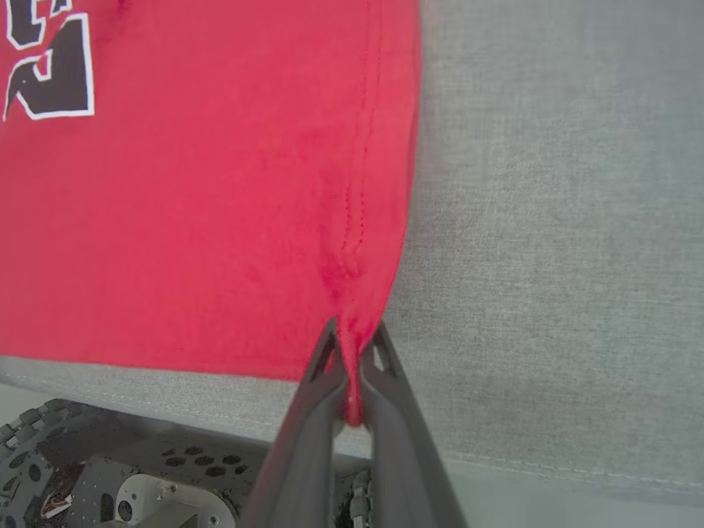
Taking depth into account, the point at 213,200 and the point at 296,39 are 6.7 cm apart.
A straight line from the point at 171,47 to the point at 248,23 would be 3.6 cm long.
Of the point at 316,177 and the point at 103,67, the one nearer the lens is the point at 316,177.
The vector from the point at 316,177 to the point at 103,67 has a length of 11.4 cm.
The point at 171,47 has a depth from the camera of 14.5 cm.
The depth at the point at 248,23 is 13.5 cm.
The range from the camera to the point at 213,200 is 14.1 cm.
